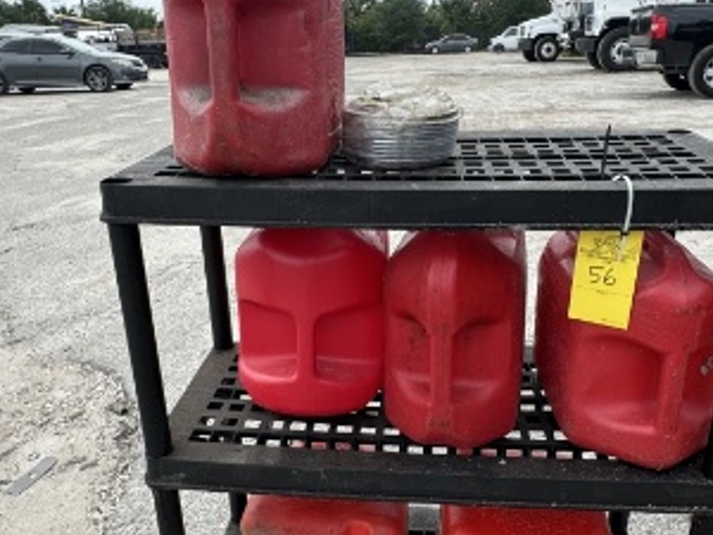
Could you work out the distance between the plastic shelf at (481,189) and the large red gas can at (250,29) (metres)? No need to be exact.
0.4
